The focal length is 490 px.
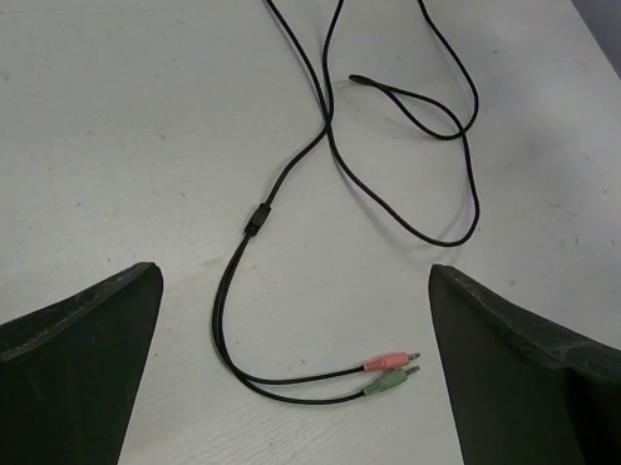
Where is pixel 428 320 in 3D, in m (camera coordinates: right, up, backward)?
(0.081, -0.060, -0.340)

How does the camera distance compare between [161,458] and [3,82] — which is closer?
[161,458]

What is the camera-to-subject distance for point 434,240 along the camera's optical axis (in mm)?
358

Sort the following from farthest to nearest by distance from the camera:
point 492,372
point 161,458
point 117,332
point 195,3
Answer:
1. point 195,3
2. point 161,458
3. point 117,332
4. point 492,372

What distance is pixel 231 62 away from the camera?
0.337 metres

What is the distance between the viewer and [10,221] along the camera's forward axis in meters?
0.247

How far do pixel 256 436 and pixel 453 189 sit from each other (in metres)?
0.238

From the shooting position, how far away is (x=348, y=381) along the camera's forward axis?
30.0cm

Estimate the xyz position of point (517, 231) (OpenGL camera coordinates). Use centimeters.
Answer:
(17.2, 0.1, -40.8)

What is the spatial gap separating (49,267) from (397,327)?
0.689 feet

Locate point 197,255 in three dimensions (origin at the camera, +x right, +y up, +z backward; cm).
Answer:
(-6.5, -1.3, -28.4)

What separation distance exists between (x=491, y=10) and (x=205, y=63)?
12.97 inches

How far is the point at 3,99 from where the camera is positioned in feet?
0.865

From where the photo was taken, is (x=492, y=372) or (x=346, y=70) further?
(x=346, y=70)

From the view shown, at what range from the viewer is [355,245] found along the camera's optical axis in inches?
13.14

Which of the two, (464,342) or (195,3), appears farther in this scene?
(195,3)

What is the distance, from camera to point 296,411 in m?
0.280

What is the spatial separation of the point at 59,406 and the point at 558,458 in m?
0.087

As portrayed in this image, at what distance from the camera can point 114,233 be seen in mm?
268

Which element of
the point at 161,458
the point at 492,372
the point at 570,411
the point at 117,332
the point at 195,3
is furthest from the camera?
the point at 195,3

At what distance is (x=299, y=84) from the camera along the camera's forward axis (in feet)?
1.170

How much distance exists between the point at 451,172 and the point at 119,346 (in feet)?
1.072

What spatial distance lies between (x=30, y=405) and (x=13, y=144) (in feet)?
0.720
